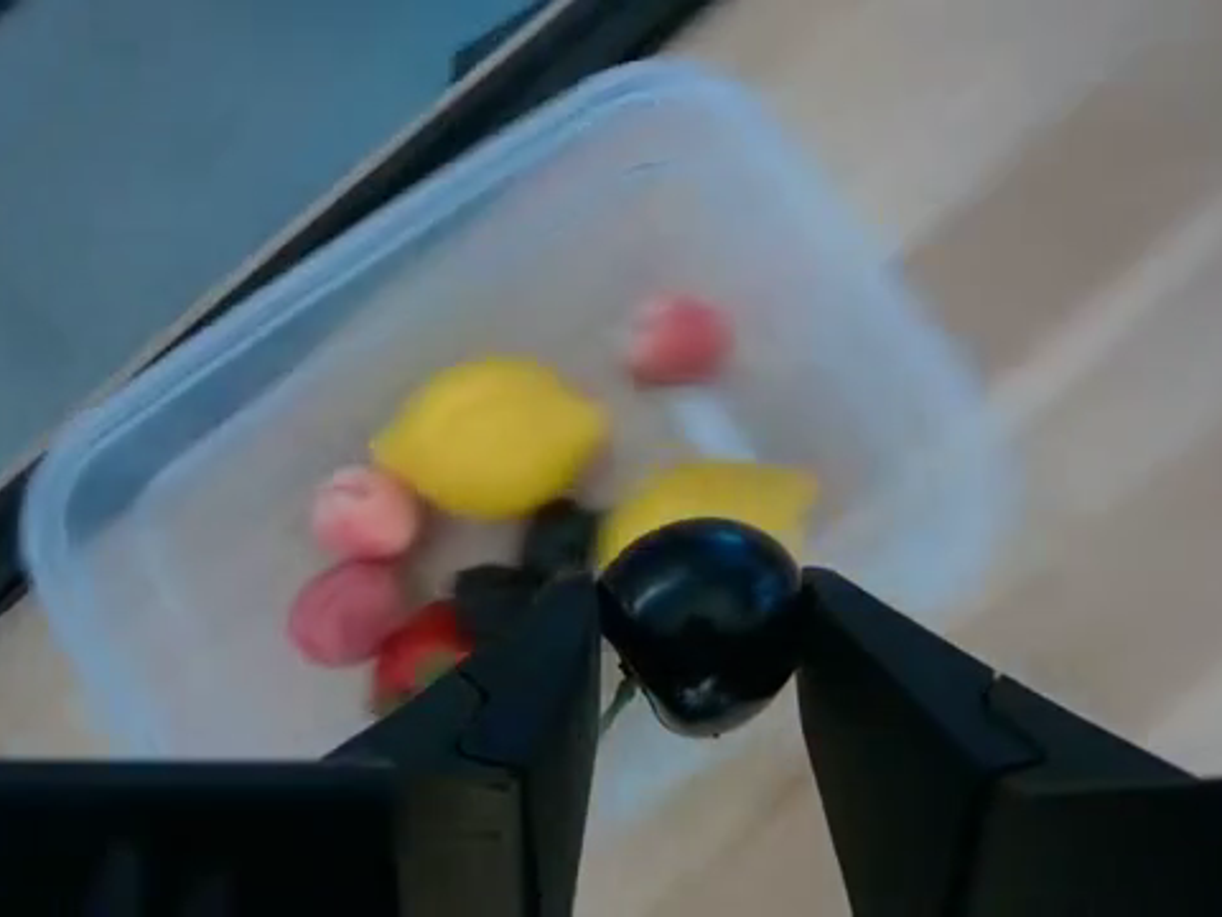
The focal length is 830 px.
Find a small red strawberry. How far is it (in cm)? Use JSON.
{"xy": [423, 650], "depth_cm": 21.9}
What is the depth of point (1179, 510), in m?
0.232
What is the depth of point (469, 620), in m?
0.218
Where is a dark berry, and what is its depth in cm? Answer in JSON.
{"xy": [558, 538], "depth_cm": 22.4}
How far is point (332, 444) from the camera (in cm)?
26.1
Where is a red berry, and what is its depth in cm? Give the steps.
Pixel: (678, 352)
Opposite edges: (630, 340), (731, 340)
Size in pixels = 731 - 630 = 101 px
Physical size ≈ 3.1 cm
Distance = focal length * physical size / size in pixels = 830 * 3.1 / 101 = 25.5 cm
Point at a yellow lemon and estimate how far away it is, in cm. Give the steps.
Pixel: (492, 441)
Opposite edges: (423, 386), (563, 488)
Size in pixels = sqrt((563 - 423)^2 + (488 - 386)^2) = 173 px
Physical size ≈ 4.7 cm
Distance = focal length * physical size / size in pixels = 830 * 4.7 / 173 = 22.5 cm
